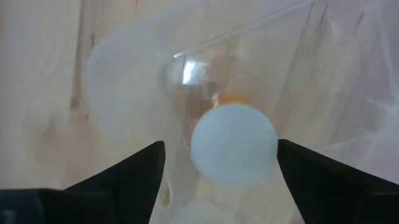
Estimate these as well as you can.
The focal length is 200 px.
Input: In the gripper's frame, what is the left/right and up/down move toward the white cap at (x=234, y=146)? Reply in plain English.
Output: To point right at the white cap at (x=234, y=146), I need to shift 0.5 cm to the right and 1.0 cm up.
